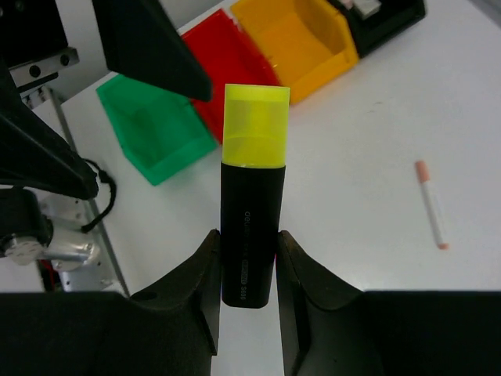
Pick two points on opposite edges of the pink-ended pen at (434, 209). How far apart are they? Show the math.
Physical size ≈ 12.4 cm
Opposite edges: (421, 161), (445, 249)
Size in the image = √((445 − 421)² + (249 − 161)²) = 91 px
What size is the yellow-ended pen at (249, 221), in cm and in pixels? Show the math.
Physical size ≈ 10.2 cm
Opposite edges: (245, 307), (257, 86)
Size in the image = √((257 − 245)² + (307 − 86)²) = 221 px
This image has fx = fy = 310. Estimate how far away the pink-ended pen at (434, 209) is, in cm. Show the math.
Distance = focal length × physical size ÷ size in the image = 310 × 12.4 ÷ 91 = 42.2 cm
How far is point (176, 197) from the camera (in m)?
0.499
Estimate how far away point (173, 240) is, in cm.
48.1
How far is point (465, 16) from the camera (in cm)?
47.9
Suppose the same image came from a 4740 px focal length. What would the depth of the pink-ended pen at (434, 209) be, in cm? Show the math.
Distance = focal length × physical size ÷ size in the image = 4740 × 12.4 ÷ 91 = 645.9 cm
